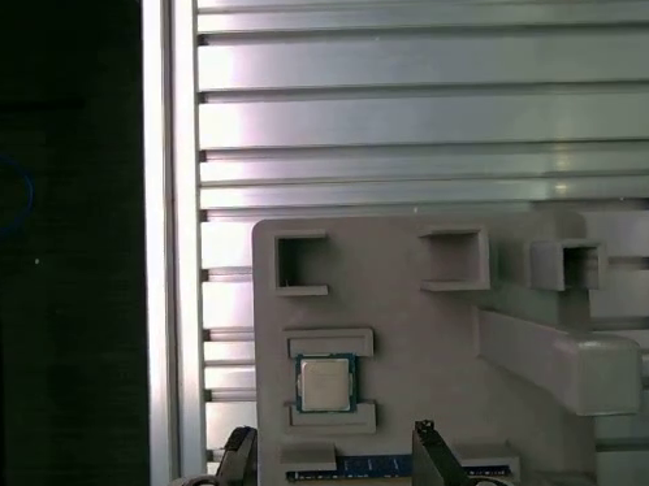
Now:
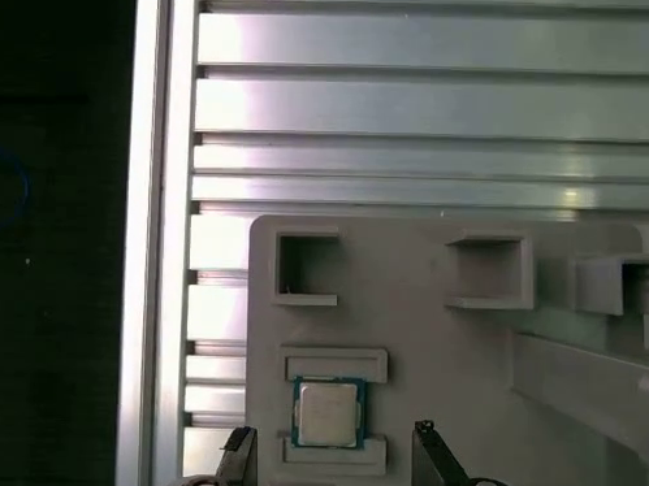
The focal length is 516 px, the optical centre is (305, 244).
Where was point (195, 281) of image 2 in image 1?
[207, 278]
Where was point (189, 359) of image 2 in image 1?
[206, 345]
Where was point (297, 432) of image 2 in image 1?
[300, 400]
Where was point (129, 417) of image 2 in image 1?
[158, 399]
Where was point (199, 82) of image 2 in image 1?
[201, 107]
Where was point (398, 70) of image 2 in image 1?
[372, 88]
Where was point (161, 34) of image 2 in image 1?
[166, 66]
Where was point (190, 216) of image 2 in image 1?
[200, 223]
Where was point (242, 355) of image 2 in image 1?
[251, 339]
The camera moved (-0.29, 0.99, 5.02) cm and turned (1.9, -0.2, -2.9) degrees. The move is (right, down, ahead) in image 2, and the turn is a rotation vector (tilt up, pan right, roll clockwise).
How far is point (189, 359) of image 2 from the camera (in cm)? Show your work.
Match in image 1: (206, 345)
Lens distortion: small
With the camera's turn undone = (206, 345) rotated by (-1.9, 0.2, 2.9) degrees = (202, 358)
Parallax in x = 202 - 189 = 13 px
Pixels from centre = 202 - 305 = -103 px
Depth = (focal length * move right - pixels from centre * move ahead) / parallax = (516 * (-0.29) - (-103) * 5.02) / 13 = (-149.64 - (-517.06)) / 13 = 367.42 / 13 = 28.3 cm
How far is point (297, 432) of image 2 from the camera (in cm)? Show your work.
Match in image 1: (300, 400)
Lens distortion: small
With the camera's turn undone = (300, 400) rotated by (-1.9, 0.2, 2.9) degrees = (293, 418)
Parallax in y = 418 - 432 = -14 px
Pixels from centre = 418 - 244 = 174 px
Depth = (focal length * move down - pixels from centre * move ahead) / parallax = (516 * 0.99 - 174 * 5.02) / (-14) = (510.84 - 873.48) / (-14) = -362.64 / (-14) = 25.9 cm
